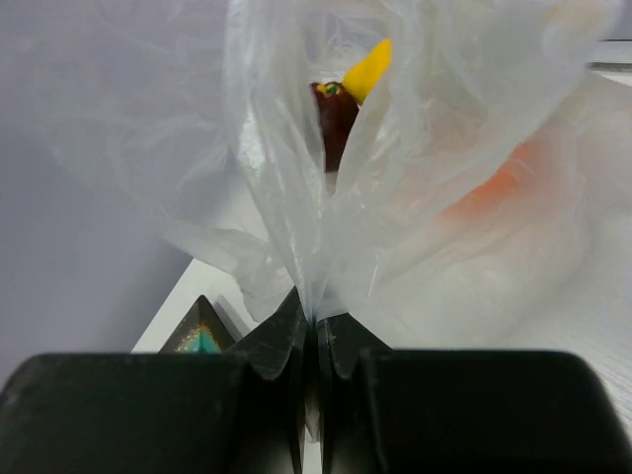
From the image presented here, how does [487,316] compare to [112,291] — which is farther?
[112,291]

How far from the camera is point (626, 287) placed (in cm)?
22.3

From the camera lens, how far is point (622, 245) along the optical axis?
0.23 metres

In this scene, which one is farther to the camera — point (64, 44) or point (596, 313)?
point (64, 44)

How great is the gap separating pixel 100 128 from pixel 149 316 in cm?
28.2

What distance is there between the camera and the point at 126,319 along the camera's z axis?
0.57 meters

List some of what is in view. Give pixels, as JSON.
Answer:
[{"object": "dark red fruit", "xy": [336, 124]}]

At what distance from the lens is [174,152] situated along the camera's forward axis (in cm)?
50.0

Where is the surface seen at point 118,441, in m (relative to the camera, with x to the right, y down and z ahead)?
(-0.015, 0.016, 0.029)

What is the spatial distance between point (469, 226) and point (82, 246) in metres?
0.47

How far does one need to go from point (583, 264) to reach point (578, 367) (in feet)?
0.83

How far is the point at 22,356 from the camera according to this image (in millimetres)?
510

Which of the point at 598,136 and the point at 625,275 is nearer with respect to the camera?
the point at 625,275

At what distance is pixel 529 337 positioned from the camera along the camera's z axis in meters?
0.24

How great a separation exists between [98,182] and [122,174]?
33 mm

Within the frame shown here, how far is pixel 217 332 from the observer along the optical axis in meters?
0.40

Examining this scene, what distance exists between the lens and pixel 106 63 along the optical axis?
45.7 cm

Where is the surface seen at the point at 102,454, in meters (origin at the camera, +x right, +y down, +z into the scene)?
(-0.016, 0.016, 0.028)
